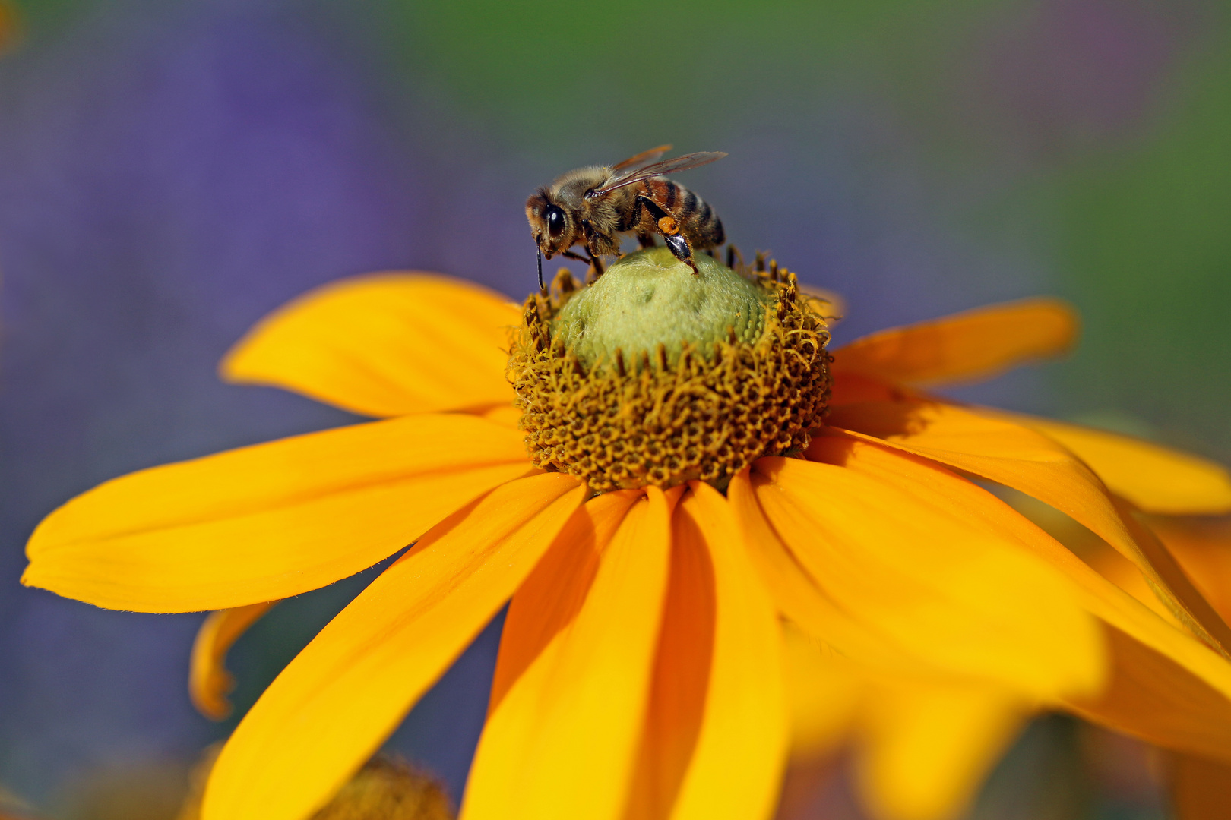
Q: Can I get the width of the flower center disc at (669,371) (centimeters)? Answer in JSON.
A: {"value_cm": 2.1}
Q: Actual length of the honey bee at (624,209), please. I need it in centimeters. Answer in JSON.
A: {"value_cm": 1.4}
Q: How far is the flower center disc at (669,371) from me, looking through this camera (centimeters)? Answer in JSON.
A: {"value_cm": 10.0}
